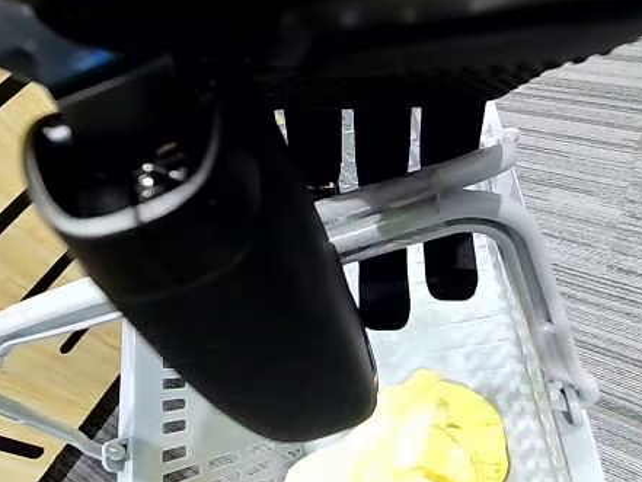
distance from the spot at pixel (537, 351) to the spot at pixel (479, 217) (centimeters): 6
the spot at pixel (537, 351) distance to camera (centimeters): 13
farther of the spot at pixel (29, 216) and the spot at pixel (543, 319): spot at pixel (29, 216)
the spot at pixel (479, 217) depth value (centimeters): 9
larger camera distance the spot at pixel (616, 61) or the spot at pixel (366, 418): spot at pixel (616, 61)
camera range to the spot at pixel (312, 379) (centimeters): 8
range the spot at pixel (543, 319) to the spot at pixel (616, 61) (centimeters): 107
